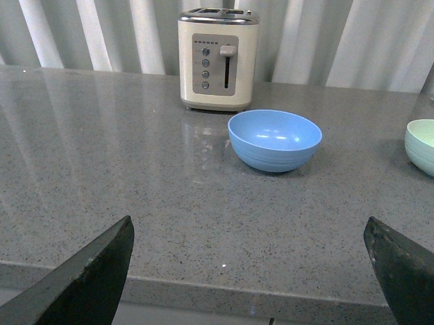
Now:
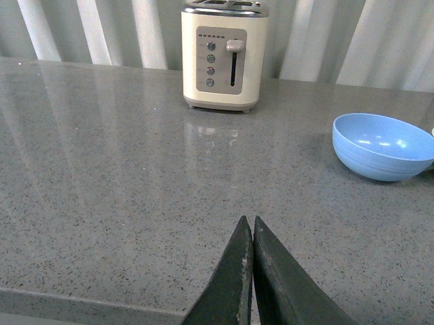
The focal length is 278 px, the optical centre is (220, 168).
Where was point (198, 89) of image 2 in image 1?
[194, 91]
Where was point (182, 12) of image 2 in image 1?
[179, 21]
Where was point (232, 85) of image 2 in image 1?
[226, 87]
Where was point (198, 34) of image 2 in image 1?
[194, 41]
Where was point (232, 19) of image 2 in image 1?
[224, 26]
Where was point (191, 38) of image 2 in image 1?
[187, 44]
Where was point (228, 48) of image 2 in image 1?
[221, 53]
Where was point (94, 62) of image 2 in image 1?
[95, 69]
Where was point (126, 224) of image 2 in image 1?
[130, 210]
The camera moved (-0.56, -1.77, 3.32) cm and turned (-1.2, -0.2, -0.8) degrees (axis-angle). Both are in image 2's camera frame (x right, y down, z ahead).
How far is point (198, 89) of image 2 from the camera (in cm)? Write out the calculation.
Match in image 1: (194, 91)
Lens distortion: small
Corrected for the turn = (194, 91) rotated by (1.2, 0.2, 0.8) degrees = (196, 84)
Shift in y = 84 - 89 = -5 px, too small to triangulate
Estimated depth ≈ 50.7 cm
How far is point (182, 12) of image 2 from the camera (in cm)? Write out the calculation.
Match in image 1: (179, 21)
Lens distortion: small
Corrected for the turn = (179, 21) rotated by (1.2, 0.2, 0.8) degrees = (182, 13)
Shift in y = 13 - 12 = 1 px, too small to triangulate
Estimated depth ≈ 45.6 cm
